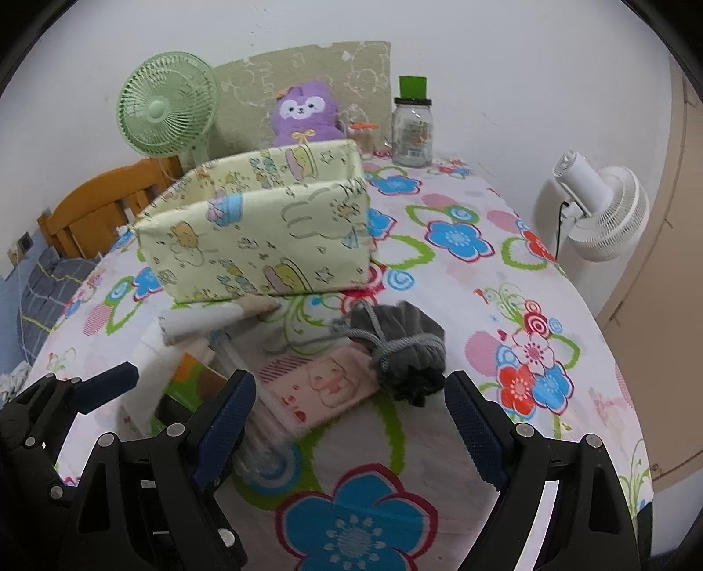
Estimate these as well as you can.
Q1. Is the point at x=299, y=358 in excess of 0.08 metres from the lens? Reply YES or NO.
A1. YES

Q2. How much distance separates the camera from the grey drawstring bag located at x=400, y=347? Give it in metres. Number only.
A2. 0.145

Q3. The cartoon pig located at x=320, y=386 is how far from the camera? Give it in metres. Number only.
A3. 0.161

Q4. Which has more distance from the camera: the purple plush toy located at x=305, y=114 or the yellow cartoon-print fabric bin located at x=263, y=237?
A4. purple plush toy

Q5. Depth of the green desk fan located at x=167, y=107 from the viewer? Give it in metres. Number only.
A5. 0.290

Q6. what is distance of the green lid located at x=413, y=88 to the camera
Give it in metres. Number only.
A6. 0.363

Q7. Does the camera see the point at x=240, y=408 at a greater distance than the point at x=214, y=425? Reply YES or NO.
A7. YES

